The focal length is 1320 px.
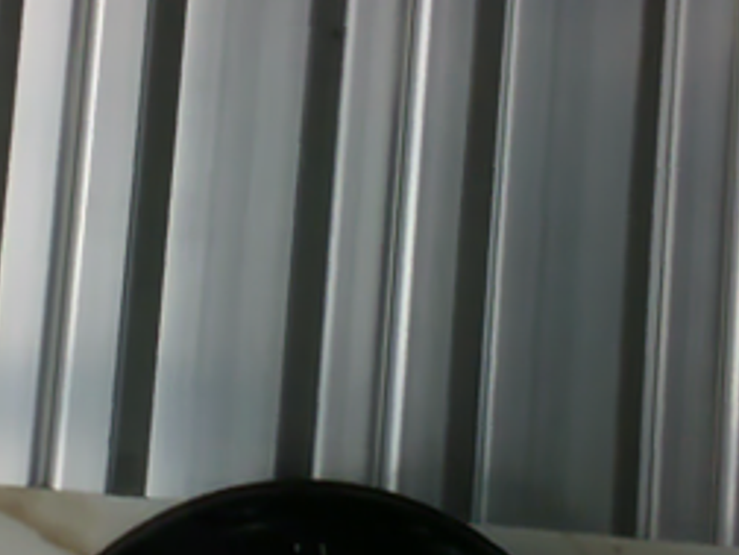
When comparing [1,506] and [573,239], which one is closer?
[1,506]

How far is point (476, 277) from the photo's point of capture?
1.061ft

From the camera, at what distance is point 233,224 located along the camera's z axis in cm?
32.0

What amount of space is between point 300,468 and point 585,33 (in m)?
0.127

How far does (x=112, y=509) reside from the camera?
1.006 feet

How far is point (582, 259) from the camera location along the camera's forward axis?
12.84 inches

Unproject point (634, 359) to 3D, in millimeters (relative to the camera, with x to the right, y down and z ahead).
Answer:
(63, 20, 324)

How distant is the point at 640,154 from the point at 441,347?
0.068 meters

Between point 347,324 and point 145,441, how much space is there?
0.056 meters

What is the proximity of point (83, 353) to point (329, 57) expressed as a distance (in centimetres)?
9.4

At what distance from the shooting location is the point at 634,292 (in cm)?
32.6

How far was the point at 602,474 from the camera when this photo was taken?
0.321 meters

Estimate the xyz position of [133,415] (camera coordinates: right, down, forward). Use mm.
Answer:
(-56, 33, 312)

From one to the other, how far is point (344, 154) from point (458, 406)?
6.7 centimetres

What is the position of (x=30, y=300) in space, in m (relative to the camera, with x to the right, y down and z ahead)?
(-0.081, 0.006, 0.313)

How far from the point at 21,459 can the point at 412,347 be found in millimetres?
97

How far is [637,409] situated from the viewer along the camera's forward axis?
1.061 ft

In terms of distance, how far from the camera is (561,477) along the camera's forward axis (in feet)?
1.049

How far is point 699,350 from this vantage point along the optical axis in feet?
1.070

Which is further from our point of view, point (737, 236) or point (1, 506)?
point (737, 236)
